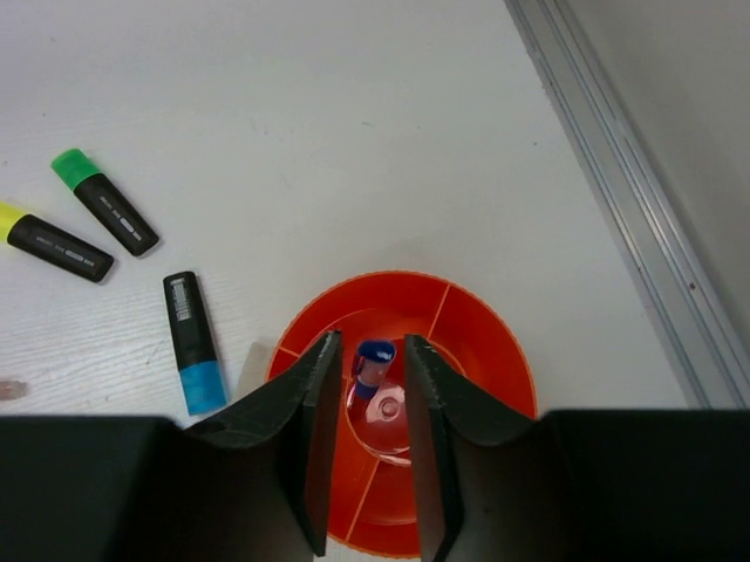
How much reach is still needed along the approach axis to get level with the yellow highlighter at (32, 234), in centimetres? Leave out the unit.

16.3

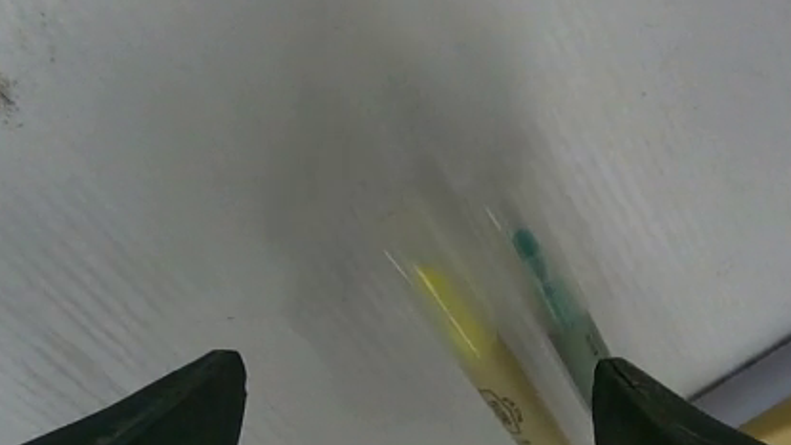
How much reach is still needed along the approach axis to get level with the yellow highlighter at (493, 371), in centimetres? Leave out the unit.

1.3

